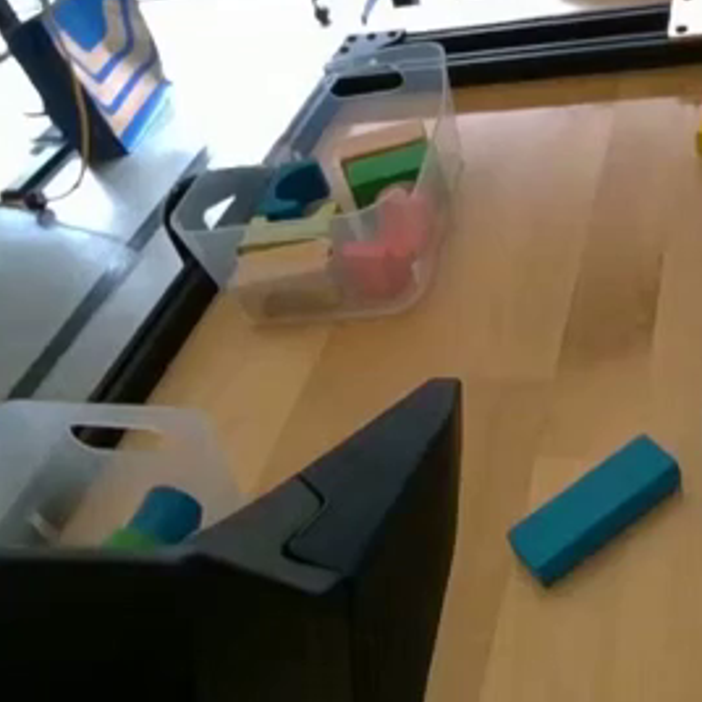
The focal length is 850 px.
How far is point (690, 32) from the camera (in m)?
0.627
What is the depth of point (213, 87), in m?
3.033
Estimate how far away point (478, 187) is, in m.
0.579
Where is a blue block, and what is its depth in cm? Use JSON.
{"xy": [593, 506], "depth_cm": 35.3}
